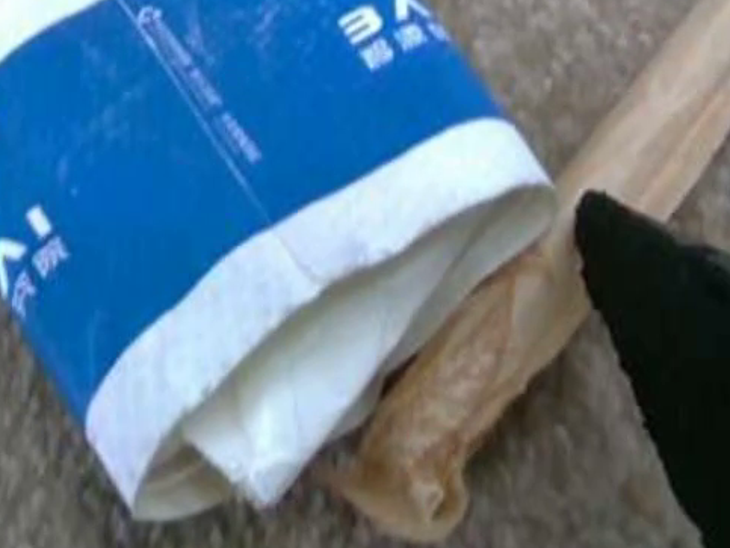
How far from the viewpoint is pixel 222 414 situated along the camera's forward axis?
0.11 m

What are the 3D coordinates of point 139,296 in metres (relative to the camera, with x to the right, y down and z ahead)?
(-0.036, 0.003, 0.113)

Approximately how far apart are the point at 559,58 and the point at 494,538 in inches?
3.42

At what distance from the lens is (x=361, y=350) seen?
0.12 metres

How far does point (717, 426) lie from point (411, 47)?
2.54 inches

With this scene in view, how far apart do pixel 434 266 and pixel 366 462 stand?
0.089 feet

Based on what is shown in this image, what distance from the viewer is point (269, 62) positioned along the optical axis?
5.13 inches

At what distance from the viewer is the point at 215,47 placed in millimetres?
132

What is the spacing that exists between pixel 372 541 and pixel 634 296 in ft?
0.16

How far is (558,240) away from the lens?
13.7 cm

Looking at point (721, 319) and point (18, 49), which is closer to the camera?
point (721, 319)

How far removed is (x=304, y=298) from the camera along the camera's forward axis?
0.11 m

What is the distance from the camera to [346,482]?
4.99 inches

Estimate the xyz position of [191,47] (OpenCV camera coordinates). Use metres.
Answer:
(-0.032, -0.032, 0.132)

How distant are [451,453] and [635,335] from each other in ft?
0.10

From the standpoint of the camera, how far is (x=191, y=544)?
12.8cm

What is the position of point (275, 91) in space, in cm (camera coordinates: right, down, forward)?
(-1.6, -2.4, 12.7)

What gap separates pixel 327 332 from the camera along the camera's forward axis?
115 mm

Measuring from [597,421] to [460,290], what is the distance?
28 millimetres
